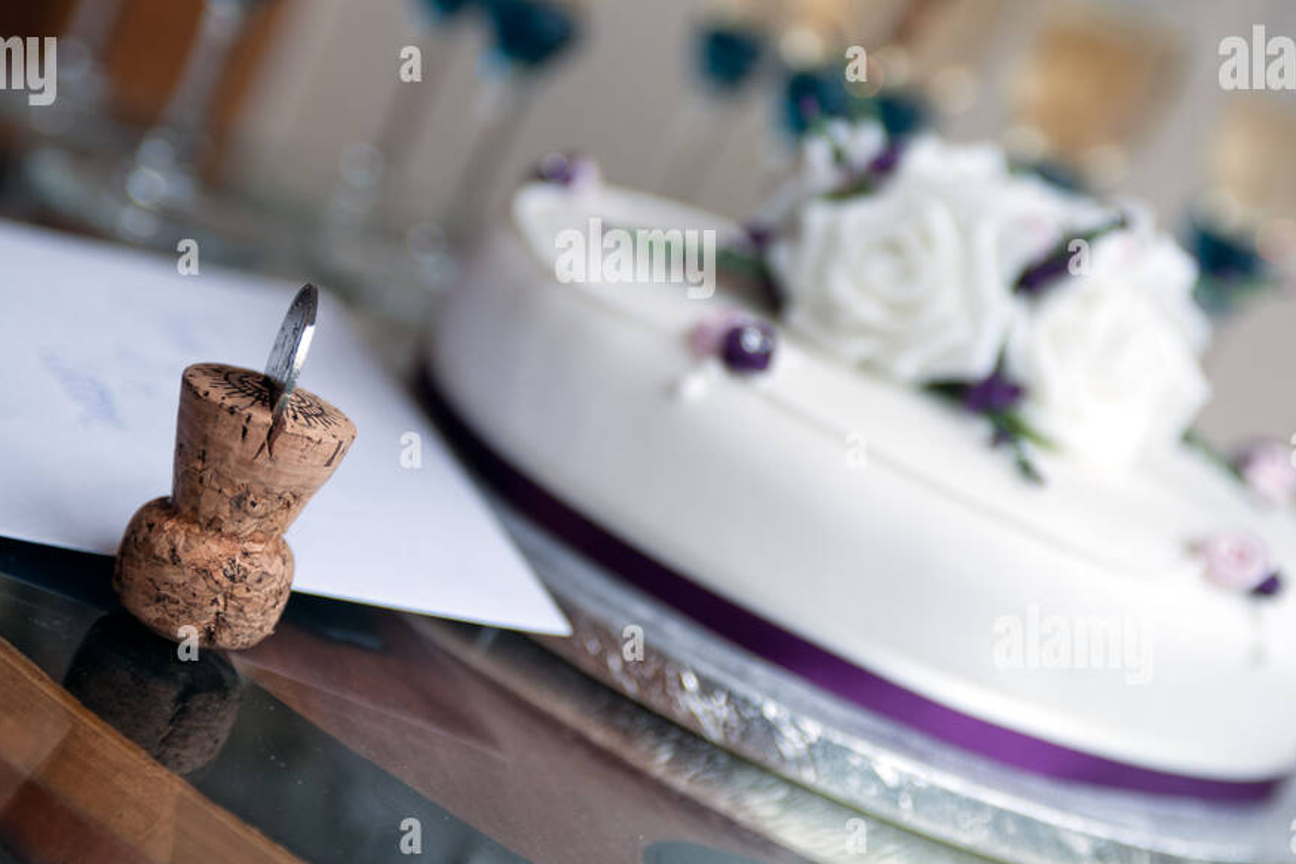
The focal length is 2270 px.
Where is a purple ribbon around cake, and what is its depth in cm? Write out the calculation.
Position in the image: (808, 650)
Endpoints: (425, 401), (1253, 800)
Size in pixels = √((1253 − 425)² + (800 − 401)²) = 919 px
Actual size ≈ 22.1 cm
Distance from the camera = focal length × actual size ÷ size in pixels = 2270 × 22.1 ÷ 919 = 54.6 cm
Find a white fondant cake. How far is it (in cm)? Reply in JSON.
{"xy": [900, 504], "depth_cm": 53.3}
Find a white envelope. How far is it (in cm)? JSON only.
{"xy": [101, 398], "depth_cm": 53.6}
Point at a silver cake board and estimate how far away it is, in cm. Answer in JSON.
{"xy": [918, 760], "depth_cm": 52.8}
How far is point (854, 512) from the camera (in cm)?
53.3
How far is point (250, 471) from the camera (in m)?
0.45
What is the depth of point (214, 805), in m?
0.43
